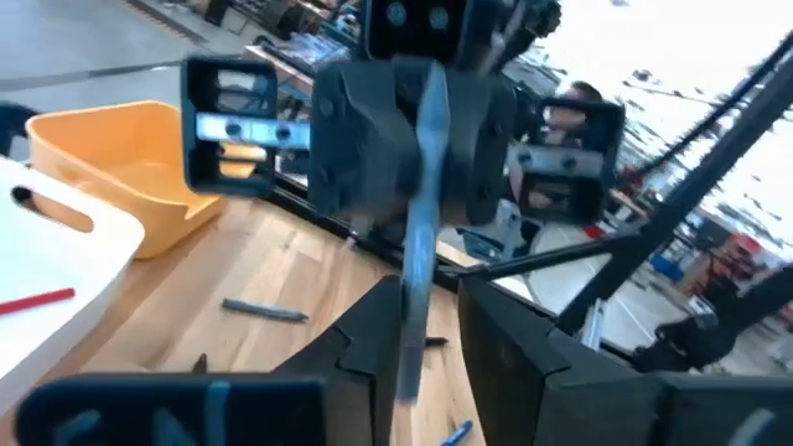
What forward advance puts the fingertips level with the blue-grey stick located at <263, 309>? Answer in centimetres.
25.6 cm

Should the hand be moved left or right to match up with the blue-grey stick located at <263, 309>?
left

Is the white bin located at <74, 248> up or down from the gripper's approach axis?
down

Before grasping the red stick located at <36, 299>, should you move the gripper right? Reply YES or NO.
NO

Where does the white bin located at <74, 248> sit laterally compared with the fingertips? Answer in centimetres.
left 25.6 cm

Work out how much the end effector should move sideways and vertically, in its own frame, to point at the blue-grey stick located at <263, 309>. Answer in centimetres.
left 14.9 cm and down 16.2 cm

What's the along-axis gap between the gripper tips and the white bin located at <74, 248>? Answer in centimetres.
17.9 cm

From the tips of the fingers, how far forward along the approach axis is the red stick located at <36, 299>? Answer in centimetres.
15.4 cm

